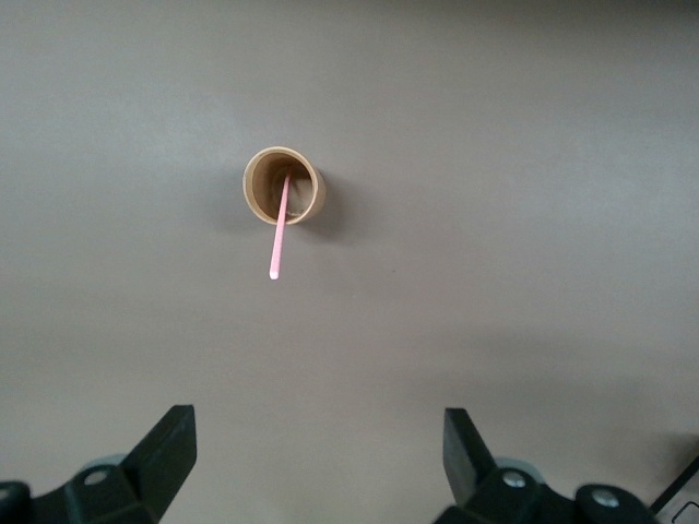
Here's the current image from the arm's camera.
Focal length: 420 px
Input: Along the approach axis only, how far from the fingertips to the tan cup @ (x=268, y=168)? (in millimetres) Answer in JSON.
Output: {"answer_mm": 349}
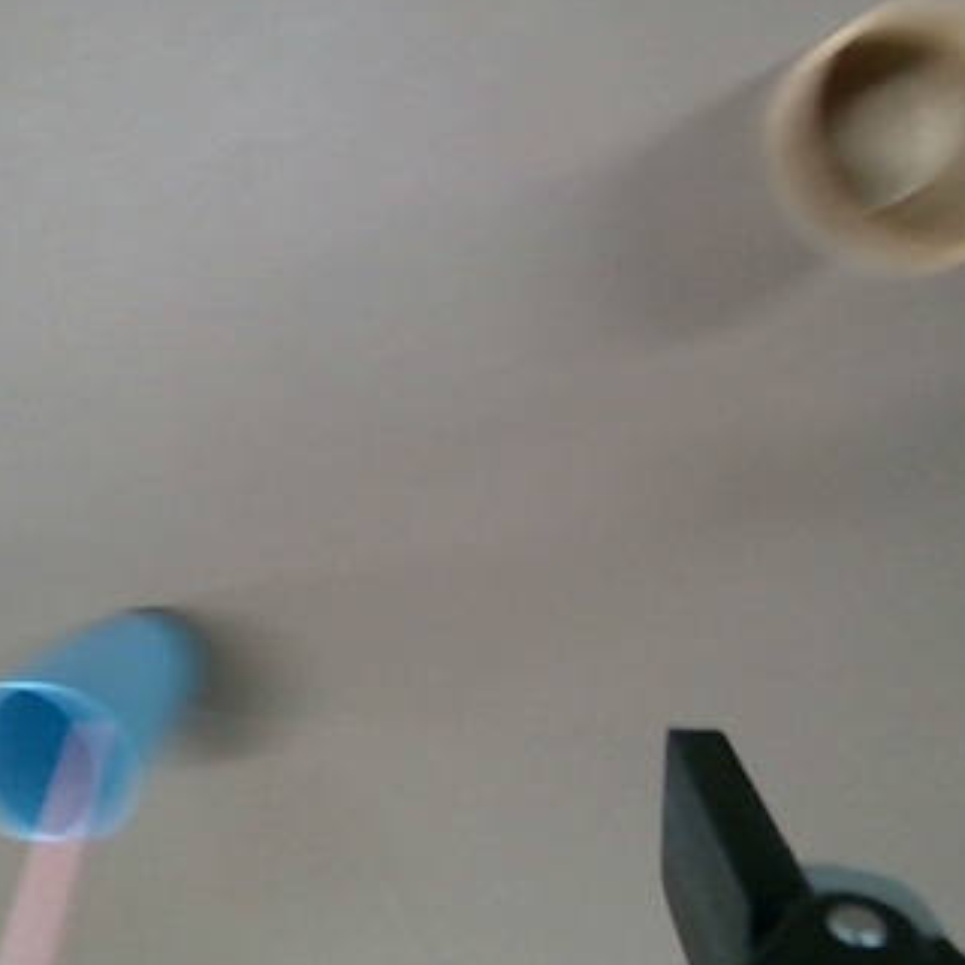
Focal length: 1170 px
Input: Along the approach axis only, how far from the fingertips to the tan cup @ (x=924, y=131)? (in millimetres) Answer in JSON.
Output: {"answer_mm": 316}
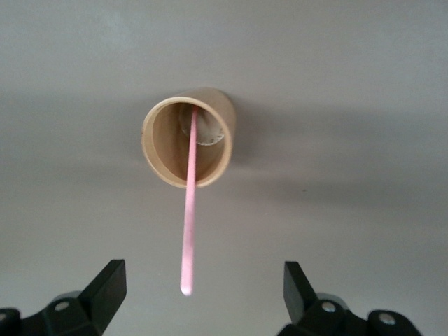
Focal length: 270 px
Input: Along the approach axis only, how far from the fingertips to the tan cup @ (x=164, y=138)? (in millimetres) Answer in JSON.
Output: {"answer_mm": 124}
